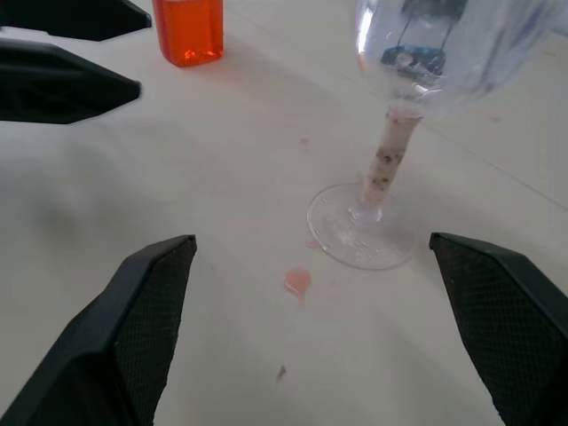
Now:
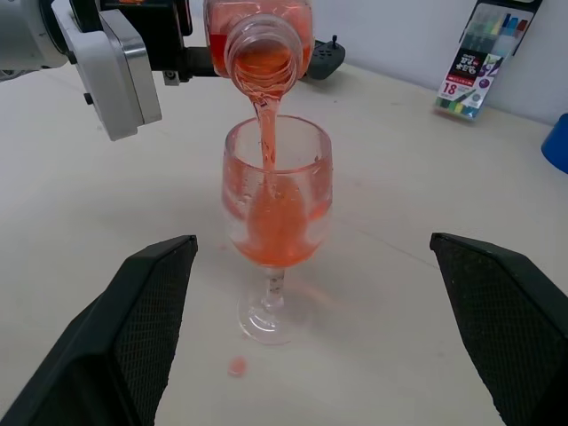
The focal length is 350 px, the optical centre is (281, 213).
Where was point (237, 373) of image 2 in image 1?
[295, 289]
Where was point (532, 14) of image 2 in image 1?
out of view
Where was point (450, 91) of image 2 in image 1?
out of view
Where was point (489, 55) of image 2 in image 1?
out of view
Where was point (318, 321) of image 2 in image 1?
[430, 254]
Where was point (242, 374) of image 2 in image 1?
[303, 293]
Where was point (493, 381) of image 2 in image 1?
on the gripper
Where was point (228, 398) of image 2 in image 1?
[275, 319]
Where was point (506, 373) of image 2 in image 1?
on the gripper
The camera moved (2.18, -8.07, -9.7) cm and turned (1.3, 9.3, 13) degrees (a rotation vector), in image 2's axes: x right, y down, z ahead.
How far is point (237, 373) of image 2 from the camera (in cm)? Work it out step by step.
Match in image 1: (295, 289)
Lens distortion: small
With the camera's turn undone = (295, 289) rotated by (-1.3, -9.3, -13) degrees = (256, 299)
Parallax in y = 299 - 373 = -74 px
Pixels from centre = 299 - 213 = 86 px
Depth = (focal length × move down - pixels from centre × move ahead) / parallax = (350 × (-8.07) - 86 × (-9.7)) / (-74) = (-2824.5 - (-834.2)) / (-74) = -1990.3 / (-74) = 26.9 cm
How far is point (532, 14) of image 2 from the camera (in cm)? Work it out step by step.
Match in image 1: out of view, so can't triangulate
Depth by eye ≈ 48.8 cm
